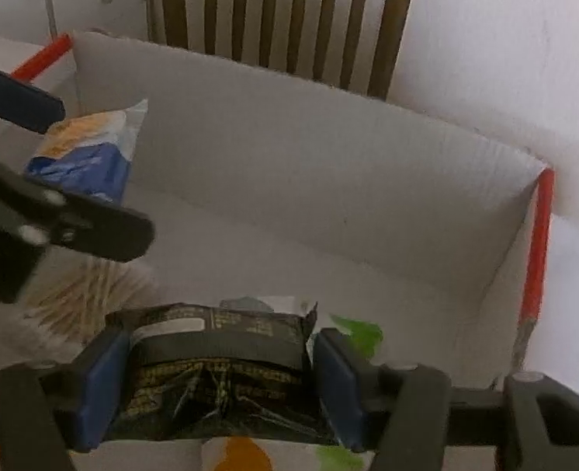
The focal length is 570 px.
Q1. What's the camera's distance to pixel (426, 183)? [mm]
A1. 296

Q2. Quick one: pixel (21, 115) or pixel (195, 151), which is farther out from the camera?
A2. pixel (195, 151)

Q3. Guess how far pixel (285, 96) is from the lens. [mm]
A3. 294

Q4. camera to pixel (517, 138) distance pls
[mm]
A4. 1072

Q5. depth check: pixel (552, 158) vs pixel (502, 437), which is farther
A5. pixel (552, 158)

Q6. Estimate, in the real 3D scene, the distance from pixel (502, 437) to pixel (21, 115). [mm]
A6. 228

